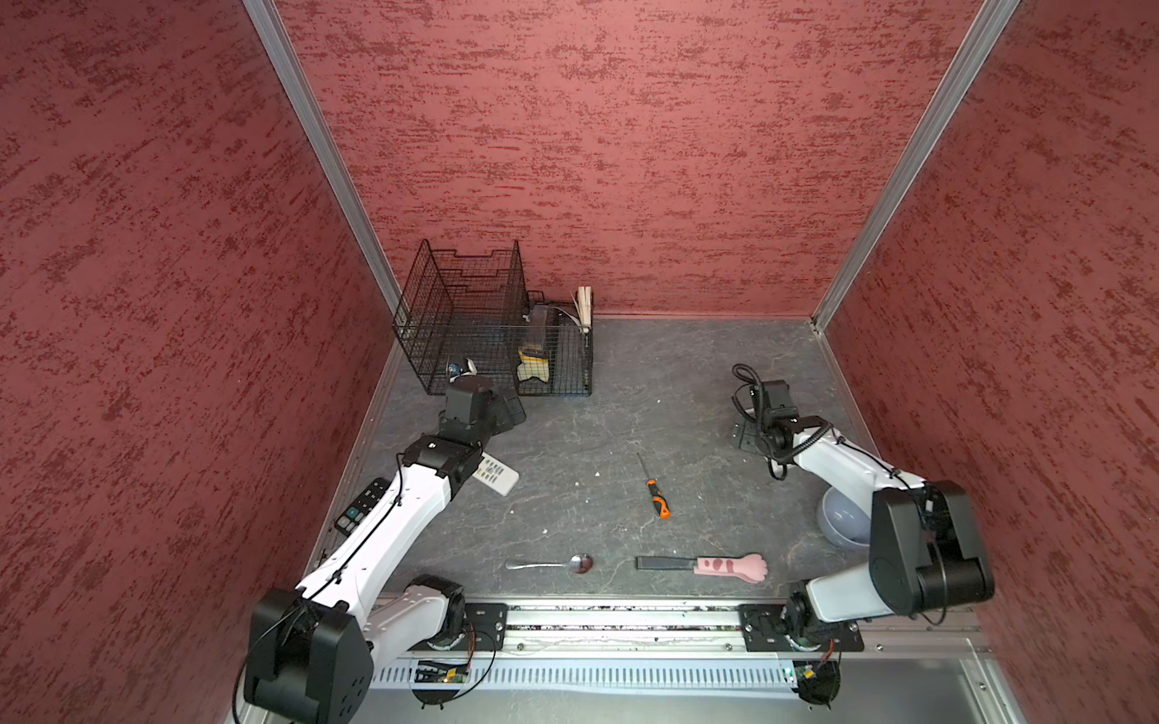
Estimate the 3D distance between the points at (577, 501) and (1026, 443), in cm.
75.9
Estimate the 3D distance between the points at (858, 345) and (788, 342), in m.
0.166
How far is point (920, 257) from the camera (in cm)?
90.8
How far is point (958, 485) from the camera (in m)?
0.471
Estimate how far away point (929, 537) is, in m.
0.450
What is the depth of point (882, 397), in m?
1.033
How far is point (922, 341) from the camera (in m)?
0.901
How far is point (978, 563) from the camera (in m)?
0.446
